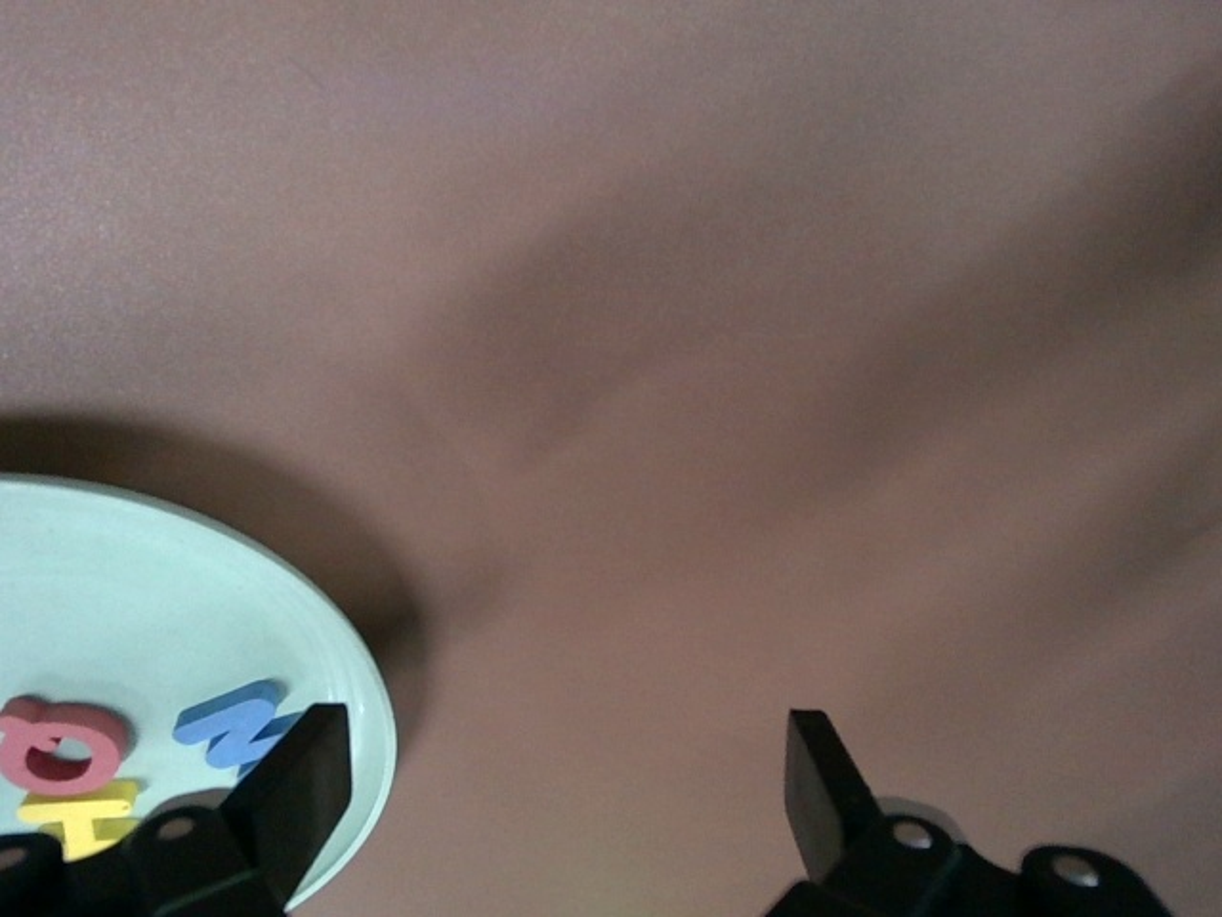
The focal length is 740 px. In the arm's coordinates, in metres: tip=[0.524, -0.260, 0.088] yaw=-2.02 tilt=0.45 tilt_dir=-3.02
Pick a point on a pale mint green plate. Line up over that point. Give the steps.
Pale mint green plate: pixel (142, 610)
Going straight down, the gripper lands at: (509, 526)
Gap right in the picture ≈ -0.114 m
Gap up in the picture ≈ -0.007 m
Picture right, in the arm's axes = (cos(yaw), sin(yaw)) = (cos(-2.02), sin(-2.02)) = (-0.434, -0.901)
Picture up, in the arm's axes = (-sin(yaw), cos(yaw)) = (0.901, -0.434)
Move = gap right × picture right + gap up × picture up = -0.114 × (-0.434, -0.901) + (-0.007) × (0.901, -0.434) = (0.043, 0.106) m
New position = tip + move = (0.524, -0.260) + (0.043, 0.106) = (0.567, -0.154) m
Distance to move = √(0.043² + 0.106²) = 0.114 m
Lined up before moving (within 0.02 m)? 0.114 ≥ 0.02, so no
